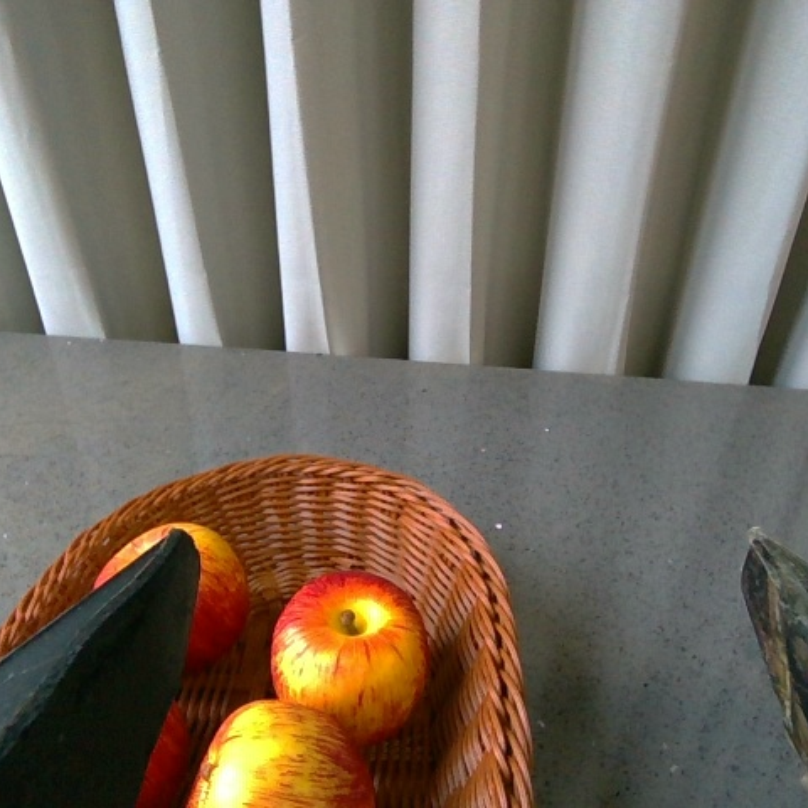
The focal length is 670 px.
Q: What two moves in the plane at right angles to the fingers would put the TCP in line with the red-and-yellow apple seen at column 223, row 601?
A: 3.8 inches left / 6.7 inches down
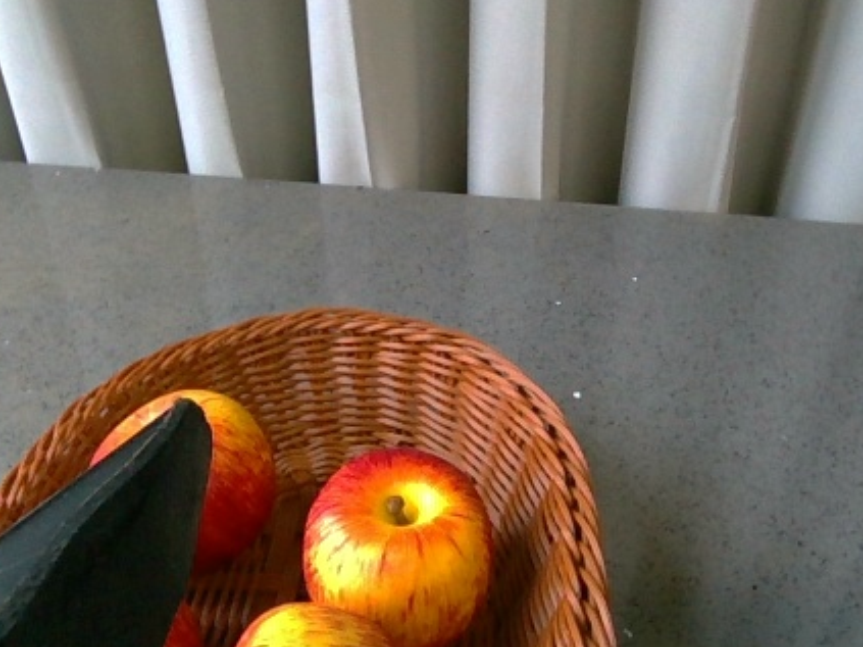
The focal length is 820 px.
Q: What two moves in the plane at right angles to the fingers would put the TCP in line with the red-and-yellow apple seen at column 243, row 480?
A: 3.7 inches left / 6.7 inches down
